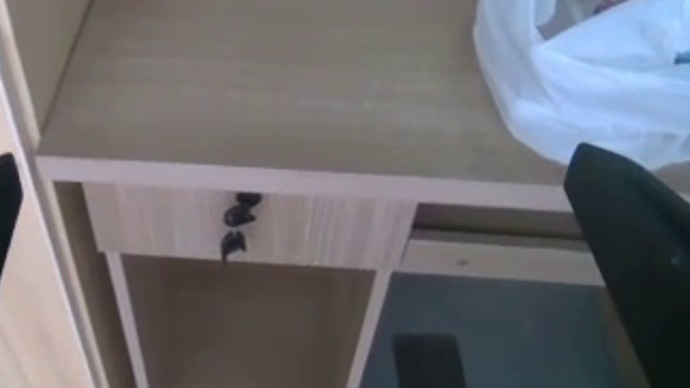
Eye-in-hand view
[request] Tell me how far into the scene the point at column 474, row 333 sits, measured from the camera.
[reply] Maybe 45.8 inches.
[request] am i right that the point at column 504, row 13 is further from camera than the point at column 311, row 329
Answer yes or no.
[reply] no
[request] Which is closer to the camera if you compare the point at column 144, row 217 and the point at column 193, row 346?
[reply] The point at column 144, row 217 is in front.
